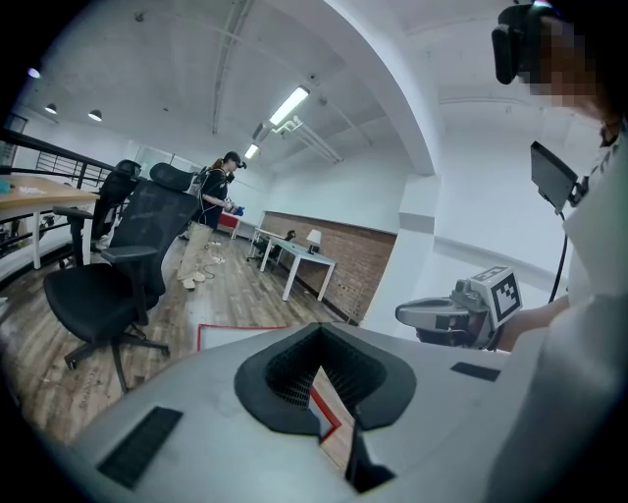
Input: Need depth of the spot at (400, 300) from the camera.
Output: approx. 1.484 meters
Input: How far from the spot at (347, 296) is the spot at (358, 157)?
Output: approx. 2.571 meters
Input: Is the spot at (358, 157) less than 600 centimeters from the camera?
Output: yes
